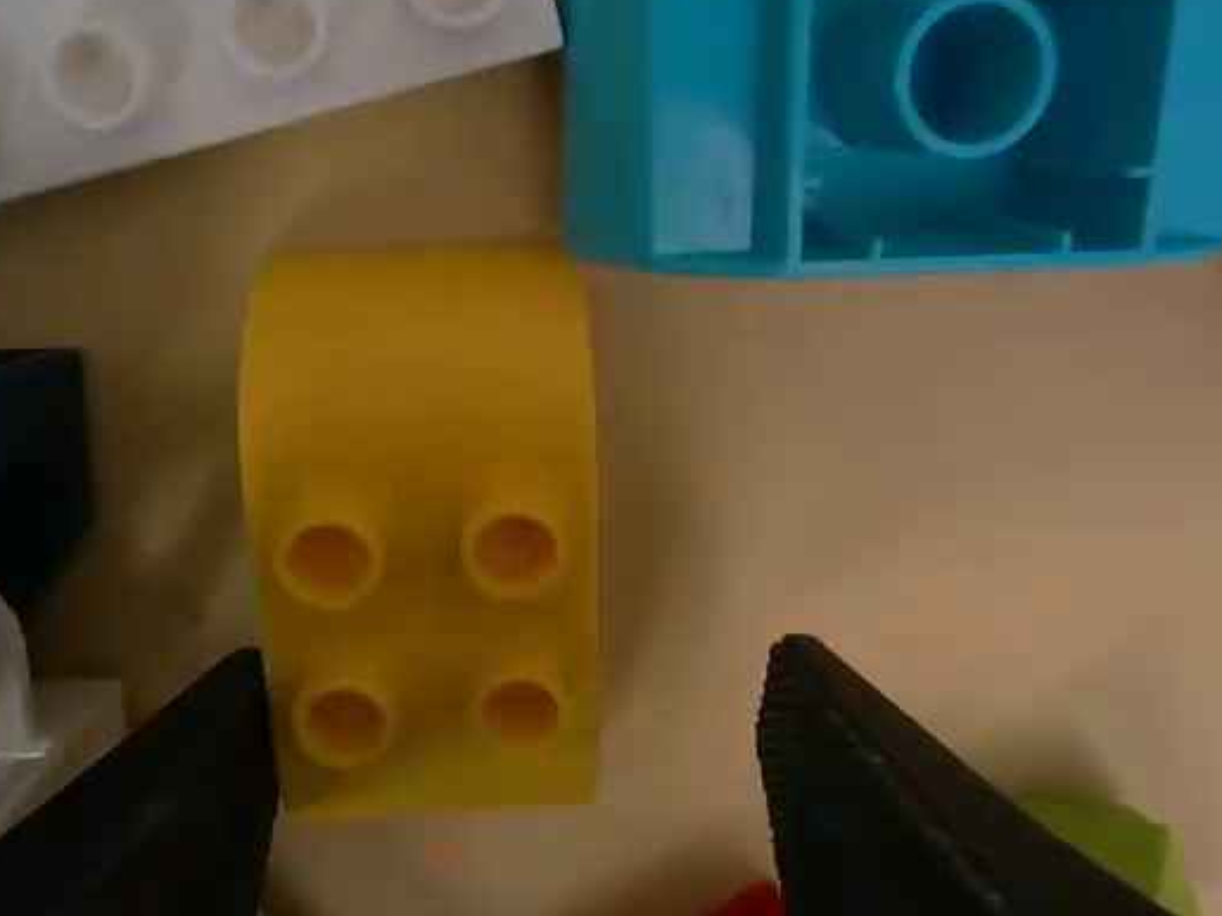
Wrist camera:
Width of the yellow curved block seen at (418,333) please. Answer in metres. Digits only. 0.031
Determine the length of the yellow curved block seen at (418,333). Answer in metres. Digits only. 0.056
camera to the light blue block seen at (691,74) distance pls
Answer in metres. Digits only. 0.076
